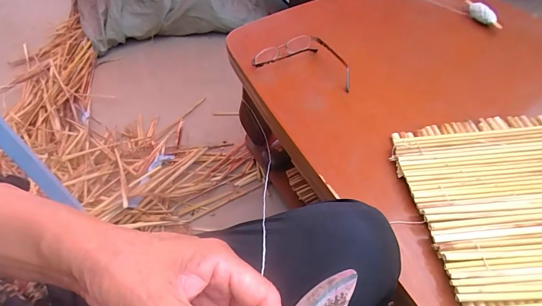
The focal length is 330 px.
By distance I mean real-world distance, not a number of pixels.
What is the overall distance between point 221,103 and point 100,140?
461 mm

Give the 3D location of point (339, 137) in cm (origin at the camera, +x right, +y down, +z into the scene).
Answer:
(10.4, -2.3, 50.1)

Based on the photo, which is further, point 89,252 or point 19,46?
point 19,46

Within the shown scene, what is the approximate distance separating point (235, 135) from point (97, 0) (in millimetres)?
754

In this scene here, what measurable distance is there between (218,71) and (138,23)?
354 mm

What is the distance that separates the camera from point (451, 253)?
1.114ft

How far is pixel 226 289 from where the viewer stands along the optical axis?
20.9 cm

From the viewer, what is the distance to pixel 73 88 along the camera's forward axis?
1151 mm

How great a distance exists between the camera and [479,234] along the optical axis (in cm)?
35.5

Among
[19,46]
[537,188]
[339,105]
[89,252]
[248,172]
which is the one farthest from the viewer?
[19,46]

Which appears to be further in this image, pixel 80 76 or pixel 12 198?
pixel 80 76

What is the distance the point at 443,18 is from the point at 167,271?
28.35 inches

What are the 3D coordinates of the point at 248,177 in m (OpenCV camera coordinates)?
(-0.061, 0.068, 0.907)

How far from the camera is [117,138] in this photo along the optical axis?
992mm

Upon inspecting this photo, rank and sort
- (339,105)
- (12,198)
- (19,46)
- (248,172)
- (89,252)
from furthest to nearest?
(19,46)
(248,172)
(339,105)
(12,198)
(89,252)

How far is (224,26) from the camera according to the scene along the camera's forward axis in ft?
4.268

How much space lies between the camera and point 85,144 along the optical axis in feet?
3.102

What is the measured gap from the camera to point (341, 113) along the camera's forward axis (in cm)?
52.6

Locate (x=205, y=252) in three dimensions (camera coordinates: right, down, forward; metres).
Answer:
(-0.042, 0.063, 0.210)

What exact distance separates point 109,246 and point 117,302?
3.4cm

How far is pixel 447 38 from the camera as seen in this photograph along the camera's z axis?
0.688 m

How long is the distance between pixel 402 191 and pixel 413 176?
24 millimetres

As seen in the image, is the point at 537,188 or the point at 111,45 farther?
the point at 111,45
